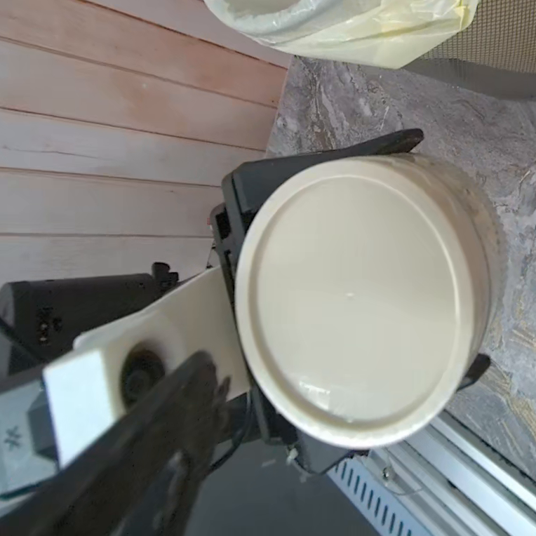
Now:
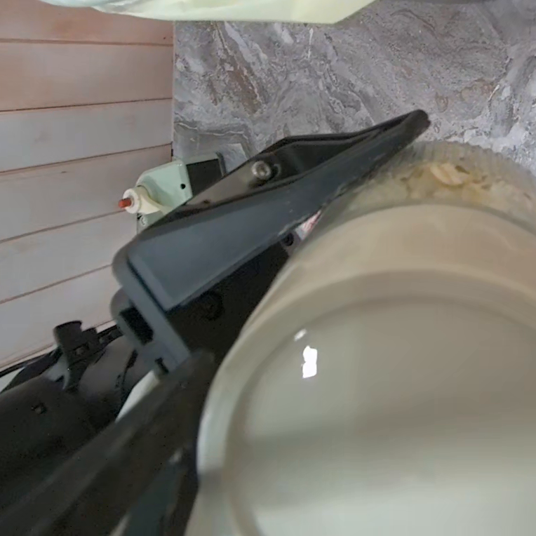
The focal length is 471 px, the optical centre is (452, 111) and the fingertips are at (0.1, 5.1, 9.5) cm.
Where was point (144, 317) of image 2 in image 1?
[229, 218]
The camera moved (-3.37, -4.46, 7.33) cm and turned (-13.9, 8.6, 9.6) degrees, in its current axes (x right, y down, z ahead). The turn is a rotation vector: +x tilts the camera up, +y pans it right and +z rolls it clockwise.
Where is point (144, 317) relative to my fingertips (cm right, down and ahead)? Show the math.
Match in image 1: (229, 218)
Lens distortion: small
With the camera's turn undone = (229, 218) rotated by (13.9, -8.6, -9.6) degrees = (159, 149)
Parallax in y = 149 - 317 = -168 px
Pixels from centre = 149 - 111 = 38 px
Depth = (focal length * move down - pixels from centre * move ahead) / parallax = (471 * (-4.46) - 38 * 7.33) / (-168) = (-2100.66 - 278.54) / (-168) = -2379.2 / (-168) = 14.2 cm
Right of the camera ≈ -9.3 cm
Down from the camera ≈ 5.8 cm
From the fingertips = (right, down, depth) - fingertips = (-9.3, 5.8, 14.2) - (0.1, 5.1, 9.5) = (-9.4, 0.7, 4.7) cm
Between the fingers? no
